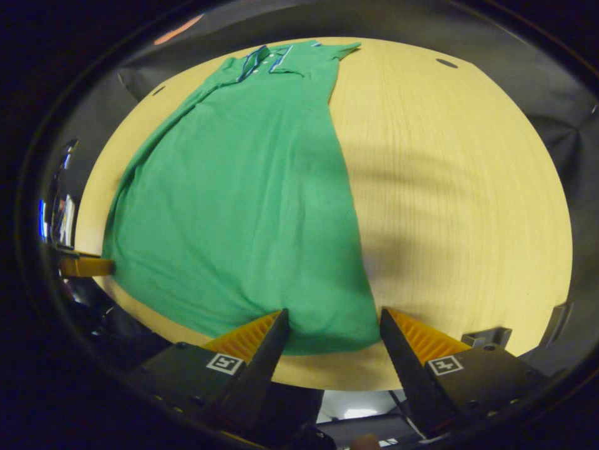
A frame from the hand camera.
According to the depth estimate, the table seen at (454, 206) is 5 in from the camera.
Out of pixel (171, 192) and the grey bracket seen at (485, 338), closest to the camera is the grey bracket seen at (485, 338).
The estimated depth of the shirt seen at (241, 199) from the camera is 6 in.
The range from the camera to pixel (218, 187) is 7 in.
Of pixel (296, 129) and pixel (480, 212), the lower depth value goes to pixel (480, 212).
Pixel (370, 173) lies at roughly 6 in from the camera.
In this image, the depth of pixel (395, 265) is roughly 5 in.
